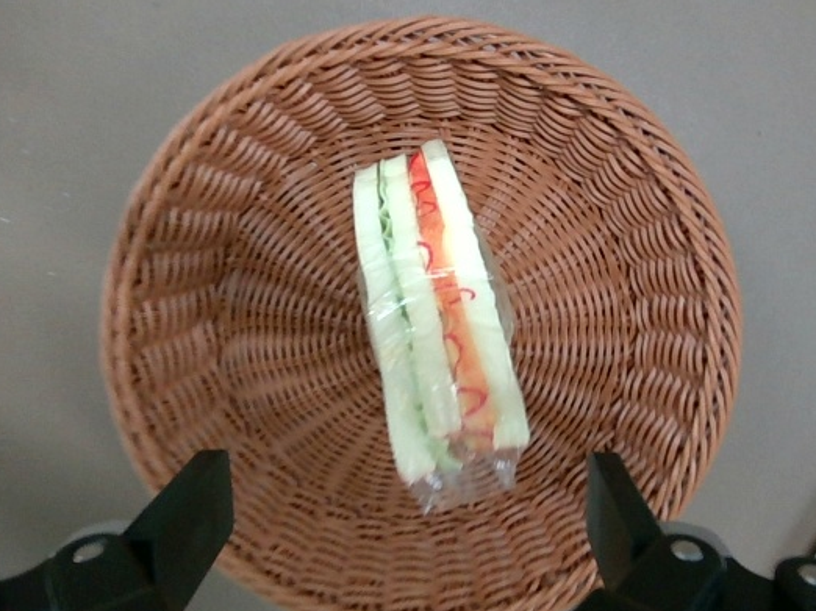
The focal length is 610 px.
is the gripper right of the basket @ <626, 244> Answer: No
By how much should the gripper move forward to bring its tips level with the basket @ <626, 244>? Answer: 15.3 centimeters
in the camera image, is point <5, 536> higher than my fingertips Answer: No
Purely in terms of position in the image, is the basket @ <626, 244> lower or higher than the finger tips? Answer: Higher
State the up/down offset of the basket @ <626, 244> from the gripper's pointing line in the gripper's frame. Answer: 3.9 centimeters up
